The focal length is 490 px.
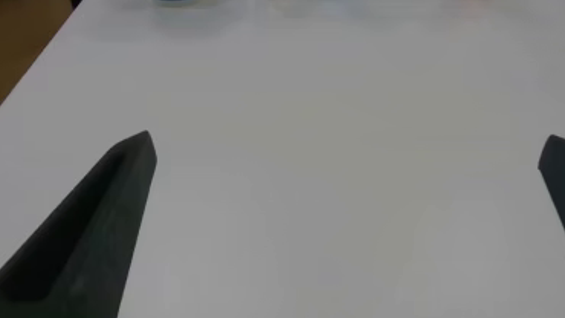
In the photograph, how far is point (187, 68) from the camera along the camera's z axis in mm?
421

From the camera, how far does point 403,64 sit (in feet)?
1.353

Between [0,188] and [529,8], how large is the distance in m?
0.485

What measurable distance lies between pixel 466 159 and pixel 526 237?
6.9cm

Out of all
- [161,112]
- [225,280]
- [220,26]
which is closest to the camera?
[225,280]

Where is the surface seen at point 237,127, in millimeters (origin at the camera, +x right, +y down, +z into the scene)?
(-32, -22, 360)

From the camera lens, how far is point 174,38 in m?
0.457

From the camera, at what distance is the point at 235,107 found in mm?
377

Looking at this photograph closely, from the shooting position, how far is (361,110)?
1.206 feet

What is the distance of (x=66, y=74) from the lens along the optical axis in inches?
16.59

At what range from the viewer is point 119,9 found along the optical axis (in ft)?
1.659

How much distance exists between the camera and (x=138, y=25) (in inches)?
18.89

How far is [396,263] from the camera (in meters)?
0.266

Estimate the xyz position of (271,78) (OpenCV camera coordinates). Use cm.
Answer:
(-0.8, -6.5, 40.4)

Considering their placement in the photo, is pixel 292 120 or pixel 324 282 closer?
pixel 324 282

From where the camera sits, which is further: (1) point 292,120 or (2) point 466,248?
(1) point 292,120

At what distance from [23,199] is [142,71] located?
5.89 inches

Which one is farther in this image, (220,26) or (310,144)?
(220,26)

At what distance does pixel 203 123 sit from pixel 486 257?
0.212 meters

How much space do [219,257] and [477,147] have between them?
18.9 cm

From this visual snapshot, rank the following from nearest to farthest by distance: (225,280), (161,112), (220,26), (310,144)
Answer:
(225,280), (310,144), (161,112), (220,26)

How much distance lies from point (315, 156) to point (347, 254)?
0.272 feet

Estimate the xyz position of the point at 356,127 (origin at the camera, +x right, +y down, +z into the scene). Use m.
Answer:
(0.054, -0.022, 0.354)
